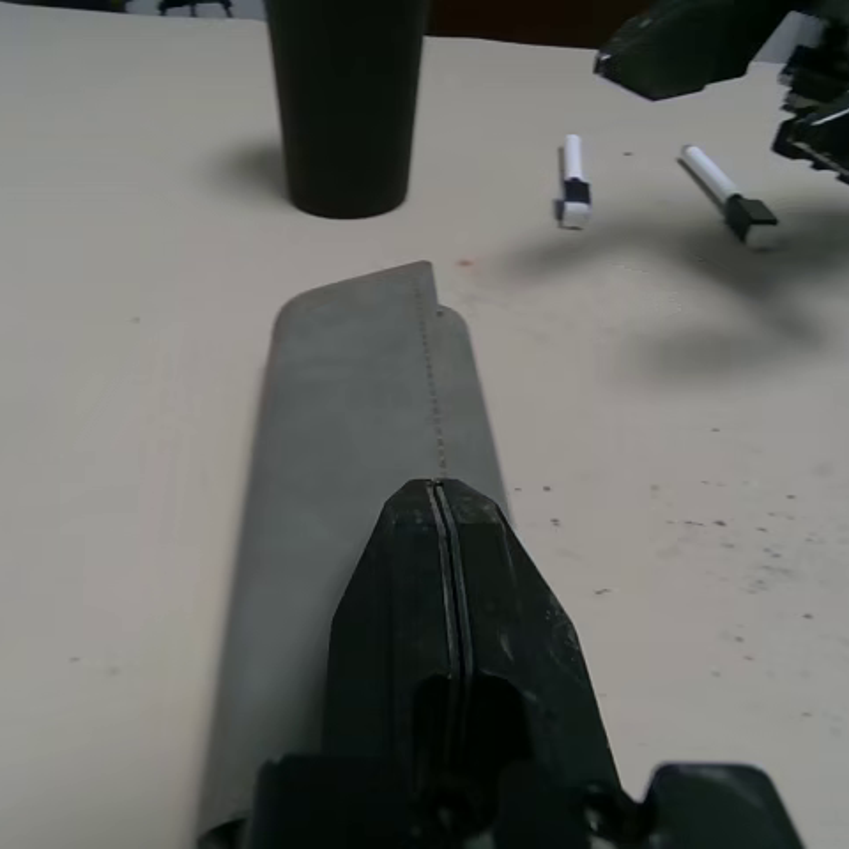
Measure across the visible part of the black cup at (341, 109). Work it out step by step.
Real size: about 5.9 cm
Edges: (280, 109), (414, 109)
Size in pixels = 414 - 280 = 134 px
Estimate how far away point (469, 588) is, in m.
0.088
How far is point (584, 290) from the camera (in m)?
0.273
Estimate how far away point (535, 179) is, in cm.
36.0
